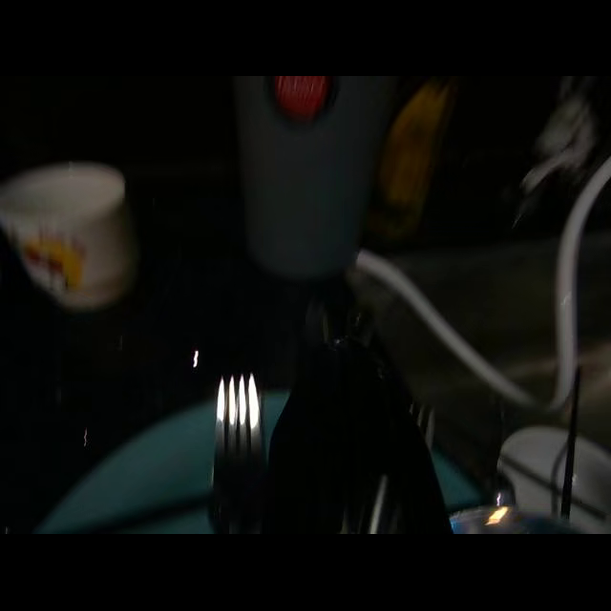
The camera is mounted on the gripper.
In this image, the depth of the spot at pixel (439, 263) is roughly 0.425 m.
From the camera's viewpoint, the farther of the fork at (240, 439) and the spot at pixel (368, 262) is the spot at pixel (368, 262).
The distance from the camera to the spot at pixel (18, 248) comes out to 0.267 m.
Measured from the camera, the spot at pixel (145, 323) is 0.303 m away.
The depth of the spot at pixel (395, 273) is 0.391 m.
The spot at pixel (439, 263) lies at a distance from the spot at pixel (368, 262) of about 0.092 m.
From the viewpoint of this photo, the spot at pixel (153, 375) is 0.266 m away.
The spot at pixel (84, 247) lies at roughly 0.270 m from the camera.
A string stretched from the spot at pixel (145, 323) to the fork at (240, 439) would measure 0.143 m.
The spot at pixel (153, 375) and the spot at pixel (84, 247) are 0.101 m apart.
